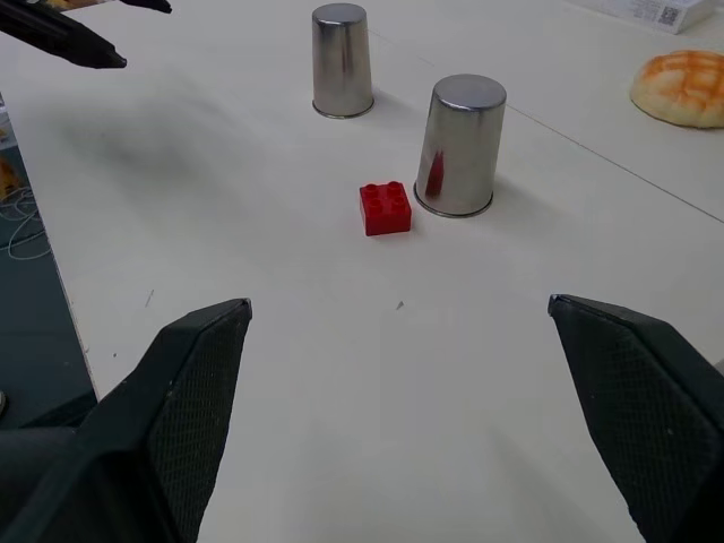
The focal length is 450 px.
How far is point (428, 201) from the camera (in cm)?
31.2
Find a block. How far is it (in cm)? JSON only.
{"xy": [386, 208], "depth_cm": 29.2}
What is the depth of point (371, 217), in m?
0.288
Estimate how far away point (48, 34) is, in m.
0.279
